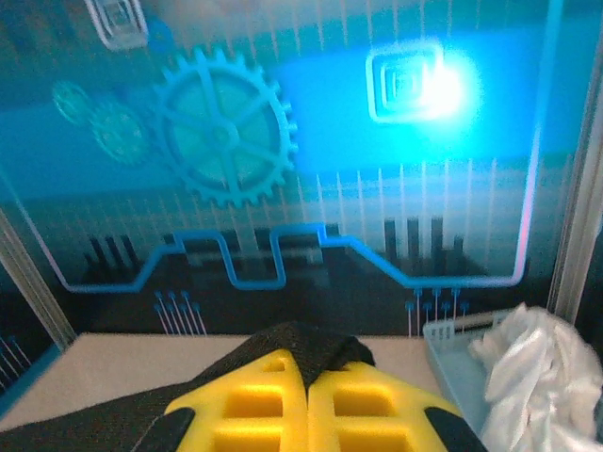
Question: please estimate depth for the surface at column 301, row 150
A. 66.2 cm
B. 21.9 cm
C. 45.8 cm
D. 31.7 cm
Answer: A. 66.2 cm

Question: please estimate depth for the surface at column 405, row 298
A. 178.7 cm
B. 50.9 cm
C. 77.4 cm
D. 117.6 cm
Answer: C. 77.4 cm

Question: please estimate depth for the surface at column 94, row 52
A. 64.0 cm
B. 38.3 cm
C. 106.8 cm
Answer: A. 64.0 cm

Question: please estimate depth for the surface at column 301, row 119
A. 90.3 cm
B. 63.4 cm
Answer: B. 63.4 cm

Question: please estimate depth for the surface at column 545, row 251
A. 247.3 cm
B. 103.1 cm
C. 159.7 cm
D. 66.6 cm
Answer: D. 66.6 cm

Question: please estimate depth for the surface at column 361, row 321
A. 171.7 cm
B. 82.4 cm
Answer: B. 82.4 cm

